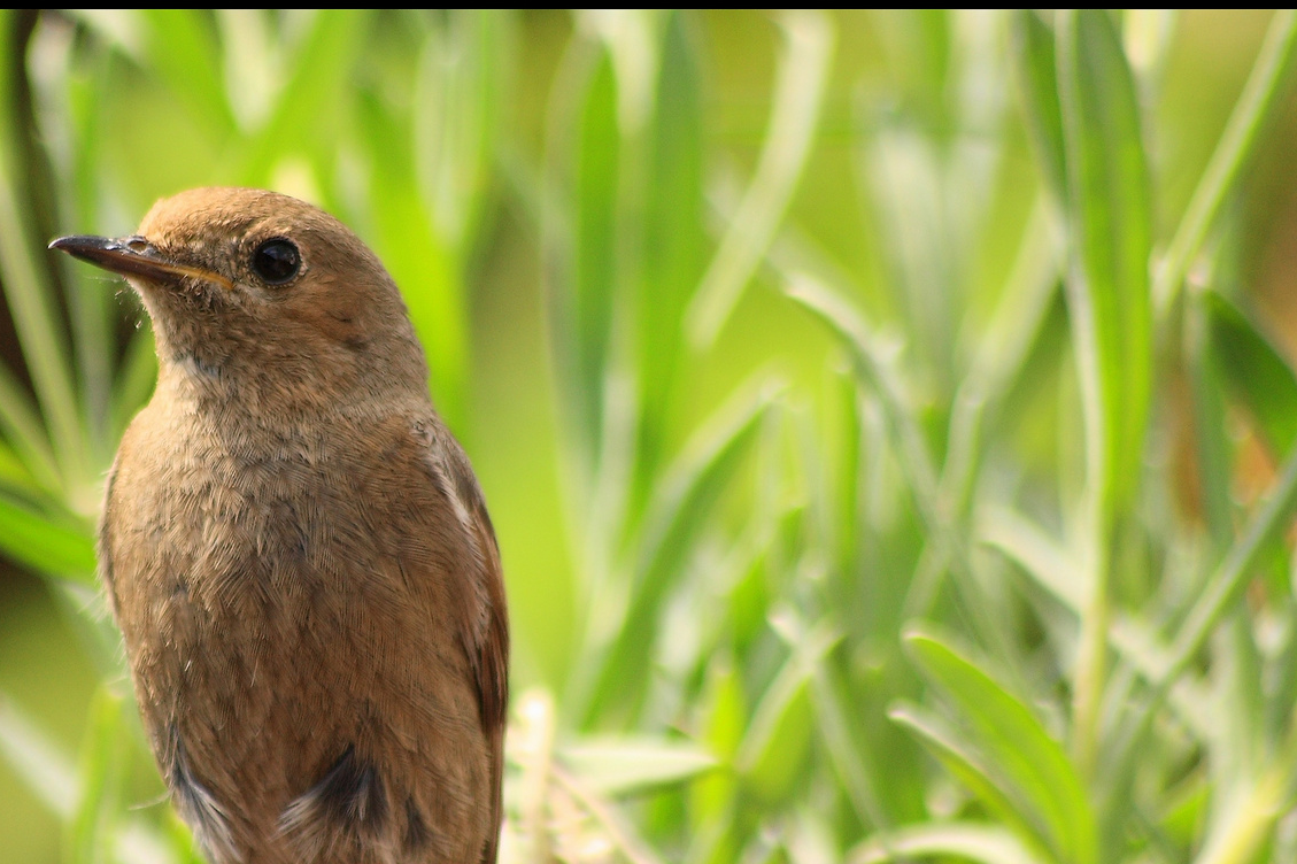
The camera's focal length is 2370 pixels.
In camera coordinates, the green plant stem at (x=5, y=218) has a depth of 341 millimeters.
